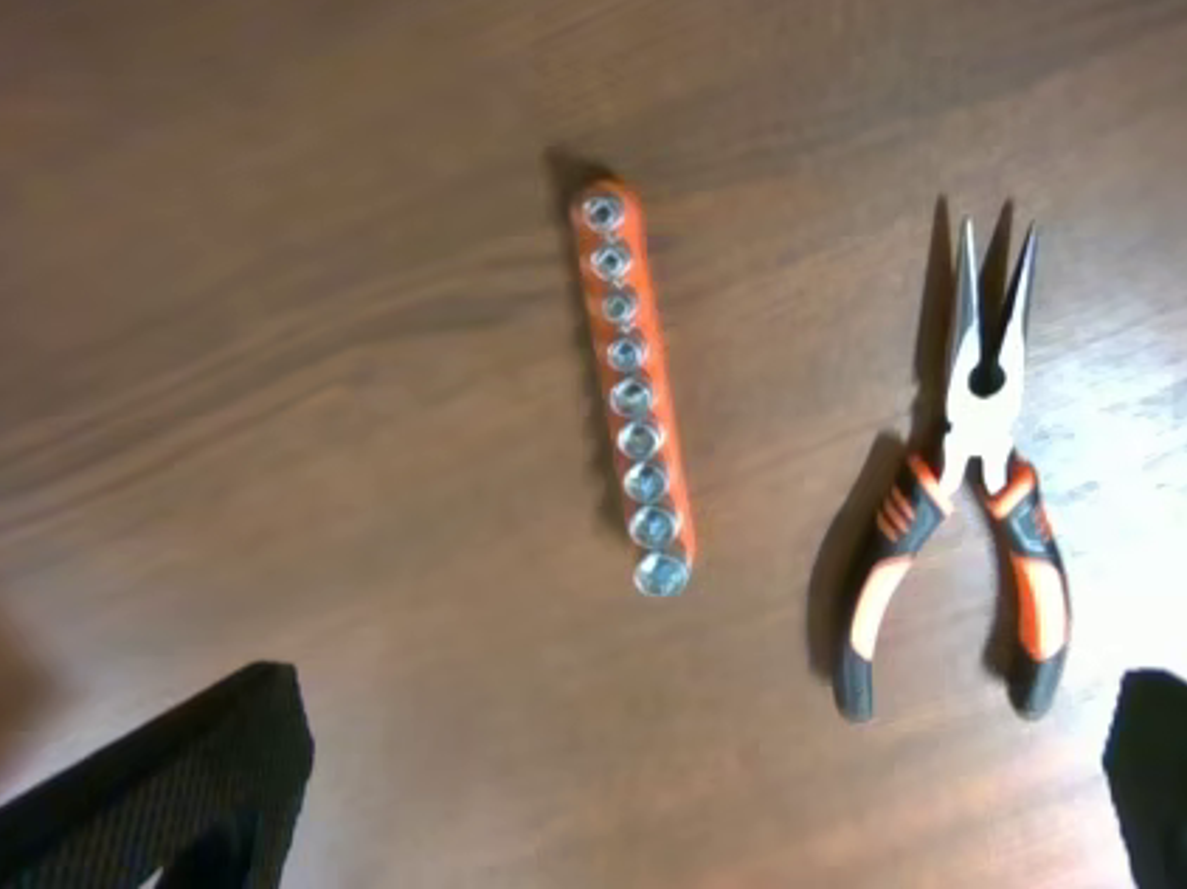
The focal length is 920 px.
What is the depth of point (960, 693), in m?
0.313
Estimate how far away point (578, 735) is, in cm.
31.6
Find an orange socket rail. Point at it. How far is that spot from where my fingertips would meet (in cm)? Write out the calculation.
Where the fingertips would meet: at (704, 714), depth ≈ 9.5 cm
Orange socket rail: at (606, 209), depth ≈ 25.0 cm
Forward = object depth - fingertip depth = 25.0 - 9.5 = 15.5 cm
Right of the fingertips ≈ -2.7 cm
Down from the fingertips ≈ -8.1 cm
Distance = √(forward² + right² + down²) = √(15.5² + (-2.7)² + (-8.1)²) = 17.7 cm
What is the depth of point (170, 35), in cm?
23.8
